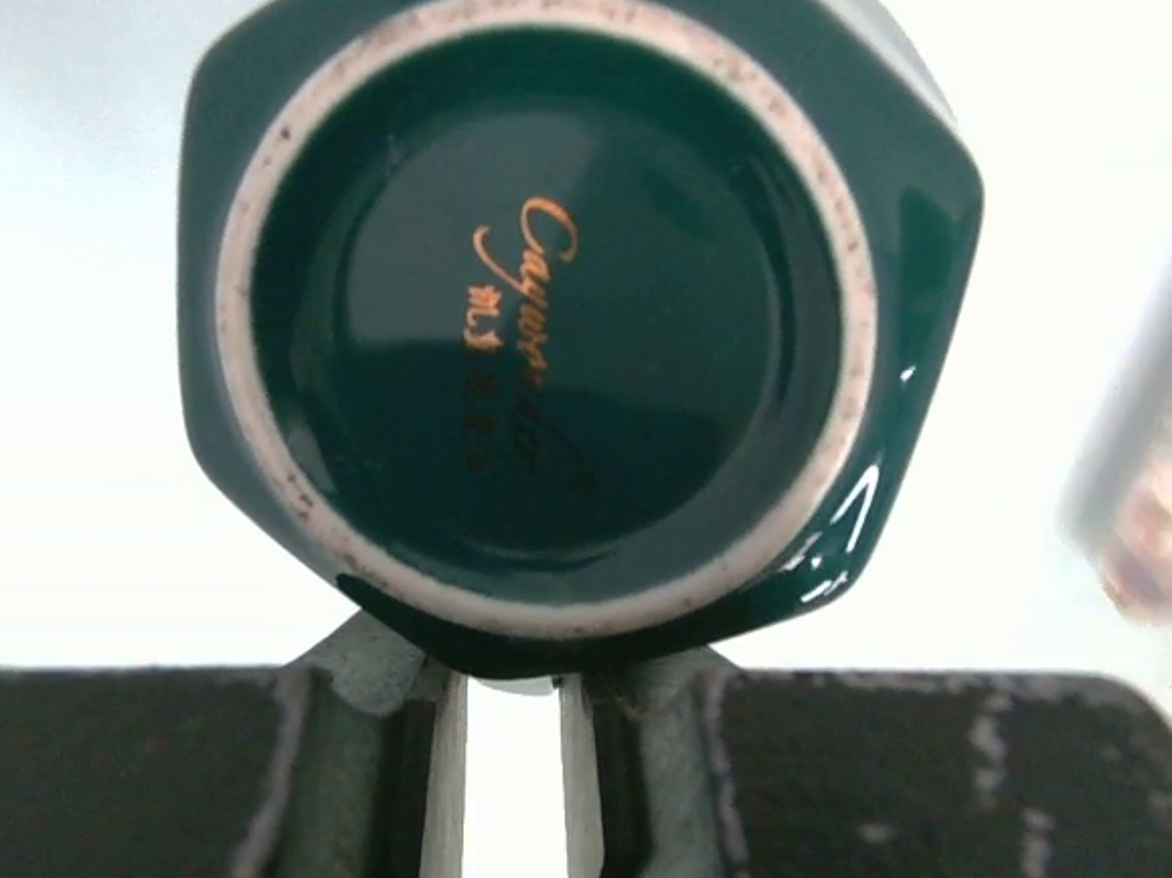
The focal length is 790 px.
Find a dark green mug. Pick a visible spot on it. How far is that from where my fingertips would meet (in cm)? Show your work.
Where the fingertips would meet: at (521, 527), depth ≈ 14.9 cm
Dark green mug: at (575, 245), depth ≈ 7.2 cm
Forward = object depth - fingertip depth = 7.2 - 14.9 = -7.7 cm
Right of the fingertips ≈ 0.6 cm
Down from the fingertips ≈ -3.5 cm
Total distance = √(forward² + right² + down²) = √((-7.7)² + 0.6² + (-3.5)²) = 8.5 cm
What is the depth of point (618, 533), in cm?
7.6
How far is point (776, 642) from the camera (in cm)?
29.7
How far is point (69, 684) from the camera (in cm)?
3.5
